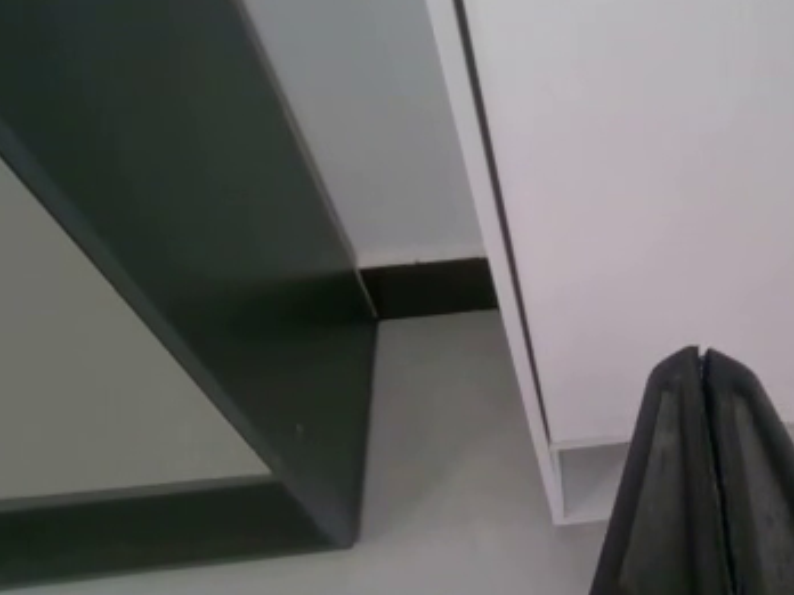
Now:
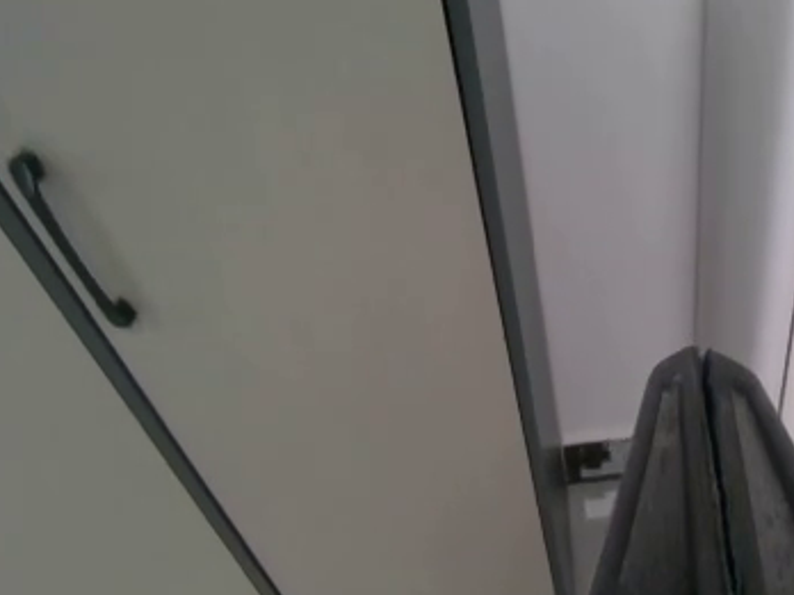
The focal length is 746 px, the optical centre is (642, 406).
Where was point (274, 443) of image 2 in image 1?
out of view
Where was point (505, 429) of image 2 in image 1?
[16, 215]
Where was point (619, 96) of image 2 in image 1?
out of view
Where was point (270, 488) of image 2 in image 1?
out of view
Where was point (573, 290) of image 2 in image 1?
[305, 36]
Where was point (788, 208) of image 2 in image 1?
out of view
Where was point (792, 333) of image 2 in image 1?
[468, 38]
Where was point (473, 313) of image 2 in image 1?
out of view
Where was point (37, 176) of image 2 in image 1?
out of view
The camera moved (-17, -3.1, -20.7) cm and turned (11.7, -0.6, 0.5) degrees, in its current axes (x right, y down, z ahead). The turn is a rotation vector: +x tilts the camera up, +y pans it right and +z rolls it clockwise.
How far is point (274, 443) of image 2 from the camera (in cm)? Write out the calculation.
Match in image 1: out of view, so can't triangulate
Depth ≈ 52.3 cm
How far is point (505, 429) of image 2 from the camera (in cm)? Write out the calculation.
Match in image 1: (16, 215)
Lens distortion: too large to triangulate
Depth ≈ 54.0 cm
